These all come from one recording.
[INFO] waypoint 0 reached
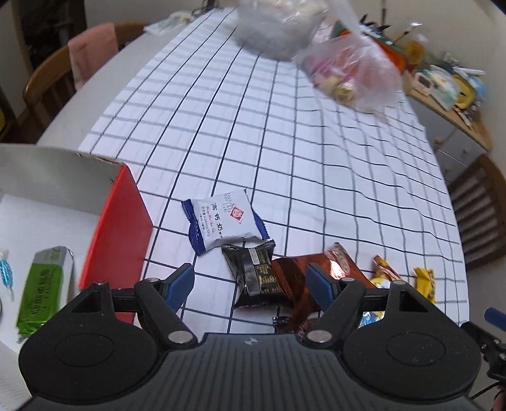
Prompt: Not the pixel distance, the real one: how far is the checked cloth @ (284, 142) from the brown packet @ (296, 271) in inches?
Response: 8.0

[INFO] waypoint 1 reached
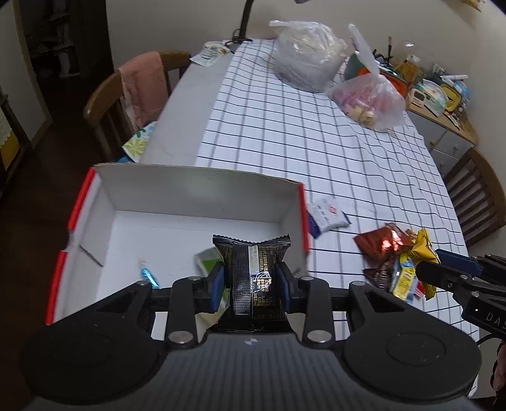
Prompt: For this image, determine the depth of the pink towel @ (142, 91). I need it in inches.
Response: 24.5

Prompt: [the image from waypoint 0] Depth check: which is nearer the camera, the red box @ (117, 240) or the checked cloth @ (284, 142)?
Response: red box

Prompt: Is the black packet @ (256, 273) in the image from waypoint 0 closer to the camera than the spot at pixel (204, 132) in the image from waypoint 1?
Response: Yes

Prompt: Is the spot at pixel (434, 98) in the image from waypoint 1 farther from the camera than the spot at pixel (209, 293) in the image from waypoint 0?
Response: Yes

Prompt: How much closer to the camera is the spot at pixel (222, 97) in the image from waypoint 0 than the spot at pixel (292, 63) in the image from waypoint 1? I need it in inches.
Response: 8.1

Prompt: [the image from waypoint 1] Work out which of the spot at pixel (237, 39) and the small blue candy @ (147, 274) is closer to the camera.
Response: small blue candy @ (147, 274)

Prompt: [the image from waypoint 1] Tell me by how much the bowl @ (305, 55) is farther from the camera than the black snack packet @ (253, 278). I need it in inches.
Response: 16.2

